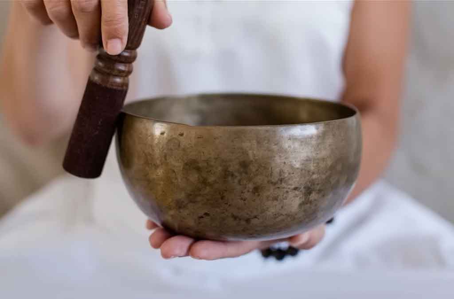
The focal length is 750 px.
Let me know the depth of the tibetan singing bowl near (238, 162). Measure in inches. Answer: 17.3
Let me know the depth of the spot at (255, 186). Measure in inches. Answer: 17.5
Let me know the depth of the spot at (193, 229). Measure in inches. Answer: 18.3
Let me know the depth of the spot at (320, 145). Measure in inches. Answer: 17.8
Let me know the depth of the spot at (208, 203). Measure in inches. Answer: 17.7
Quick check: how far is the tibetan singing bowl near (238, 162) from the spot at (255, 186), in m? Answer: 0.018
